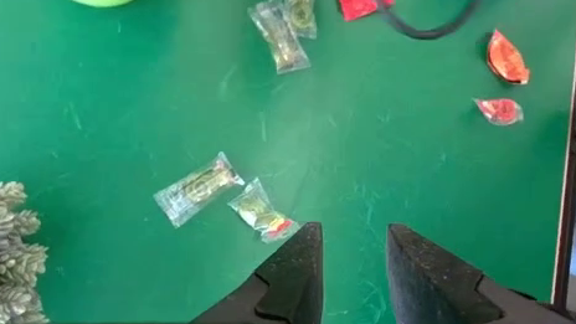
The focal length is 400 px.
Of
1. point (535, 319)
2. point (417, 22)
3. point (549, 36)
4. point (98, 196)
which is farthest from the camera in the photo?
point (549, 36)

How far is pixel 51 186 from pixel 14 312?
5.31 inches

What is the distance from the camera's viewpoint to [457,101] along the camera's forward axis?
0.472 metres

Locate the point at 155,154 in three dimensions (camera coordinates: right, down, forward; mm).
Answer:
(-125, -7, 393)

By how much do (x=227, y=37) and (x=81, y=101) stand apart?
151mm

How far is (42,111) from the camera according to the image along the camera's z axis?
377mm

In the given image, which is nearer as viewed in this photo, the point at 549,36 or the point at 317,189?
the point at 317,189

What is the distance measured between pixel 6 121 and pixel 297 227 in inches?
10.80

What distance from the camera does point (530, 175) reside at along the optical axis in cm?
48.5

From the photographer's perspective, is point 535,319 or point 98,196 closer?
point 535,319

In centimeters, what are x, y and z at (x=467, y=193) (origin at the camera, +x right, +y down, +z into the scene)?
(21.4, 3.7, 46.3)

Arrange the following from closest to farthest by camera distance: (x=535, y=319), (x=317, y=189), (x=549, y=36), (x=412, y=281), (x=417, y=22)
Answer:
1. (x=535, y=319)
2. (x=412, y=281)
3. (x=317, y=189)
4. (x=417, y=22)
5. (x=549, y=36)

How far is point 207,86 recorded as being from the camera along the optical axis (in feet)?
1.347

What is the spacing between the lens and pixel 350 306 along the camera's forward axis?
0.419 meters

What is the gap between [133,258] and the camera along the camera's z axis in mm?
379

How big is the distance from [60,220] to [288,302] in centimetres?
36.8

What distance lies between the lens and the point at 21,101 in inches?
14.72

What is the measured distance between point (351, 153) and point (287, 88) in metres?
0.098

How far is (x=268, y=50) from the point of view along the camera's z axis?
427 millimetres

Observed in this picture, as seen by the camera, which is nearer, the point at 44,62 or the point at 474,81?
the point at 44,62

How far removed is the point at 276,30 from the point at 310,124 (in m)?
0.106

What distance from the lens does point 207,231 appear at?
39.6 cm

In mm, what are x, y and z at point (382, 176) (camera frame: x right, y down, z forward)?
(106, 17, 441)
